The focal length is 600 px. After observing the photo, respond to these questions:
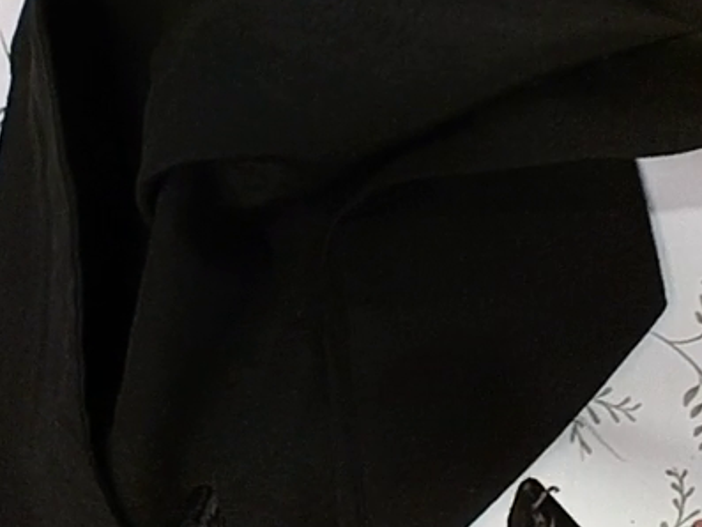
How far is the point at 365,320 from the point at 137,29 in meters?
0.106

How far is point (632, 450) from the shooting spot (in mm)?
161

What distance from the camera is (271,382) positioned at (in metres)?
0.172

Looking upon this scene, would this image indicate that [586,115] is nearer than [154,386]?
Yes

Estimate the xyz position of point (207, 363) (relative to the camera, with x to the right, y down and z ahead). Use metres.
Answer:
(-0.040, 0.029, 0.166)

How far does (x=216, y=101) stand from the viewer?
0.137m

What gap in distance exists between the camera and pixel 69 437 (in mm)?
167

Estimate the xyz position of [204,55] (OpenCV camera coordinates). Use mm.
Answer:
(-36, -50, 138)

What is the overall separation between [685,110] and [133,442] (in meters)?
0.168

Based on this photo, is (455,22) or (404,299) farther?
(404,299)

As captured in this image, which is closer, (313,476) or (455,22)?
(455,22)

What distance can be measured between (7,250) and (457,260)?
0.507 feet

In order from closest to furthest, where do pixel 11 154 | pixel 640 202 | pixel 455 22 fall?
pixel 455 22, pixel 640 202, pixel 11 154

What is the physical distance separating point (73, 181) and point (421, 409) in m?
0.114

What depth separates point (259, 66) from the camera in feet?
0.438

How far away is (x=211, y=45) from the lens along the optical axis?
0.137 meters

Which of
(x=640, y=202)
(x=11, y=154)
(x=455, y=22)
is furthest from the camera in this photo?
(x=11, y=154)

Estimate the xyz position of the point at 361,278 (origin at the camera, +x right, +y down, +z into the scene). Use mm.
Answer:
(3, 4, 171)

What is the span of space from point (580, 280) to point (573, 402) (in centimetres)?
3.4

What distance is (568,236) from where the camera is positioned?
0.162 m

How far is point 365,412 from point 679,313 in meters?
0.097

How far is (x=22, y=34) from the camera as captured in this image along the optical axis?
20.1cm

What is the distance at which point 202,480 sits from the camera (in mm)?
170
